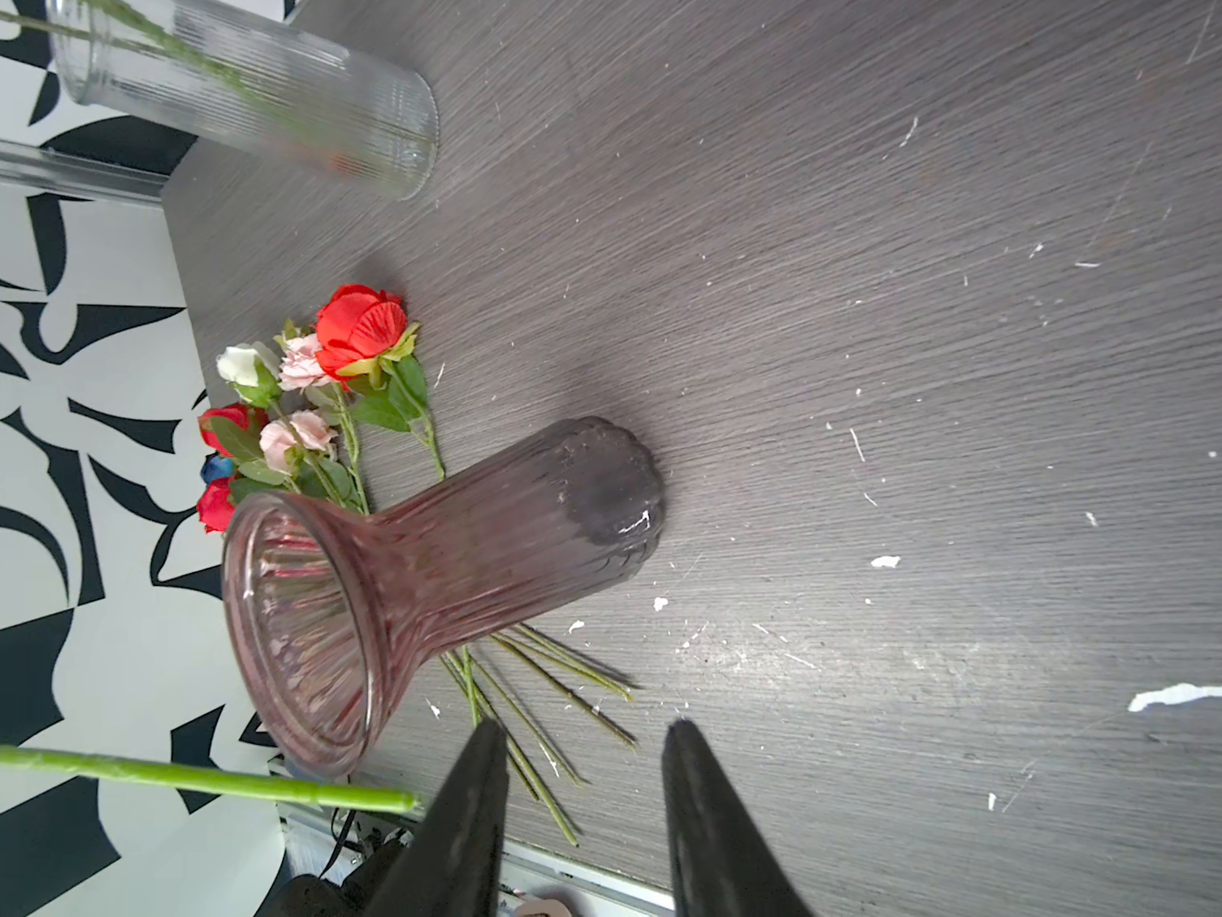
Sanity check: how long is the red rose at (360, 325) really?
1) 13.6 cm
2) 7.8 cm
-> 2
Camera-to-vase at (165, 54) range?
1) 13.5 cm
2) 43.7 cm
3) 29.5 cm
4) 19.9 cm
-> 3
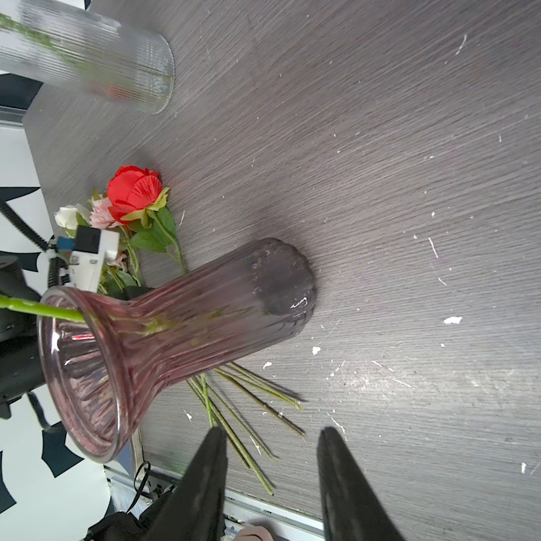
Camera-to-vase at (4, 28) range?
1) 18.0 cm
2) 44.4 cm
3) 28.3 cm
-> 3
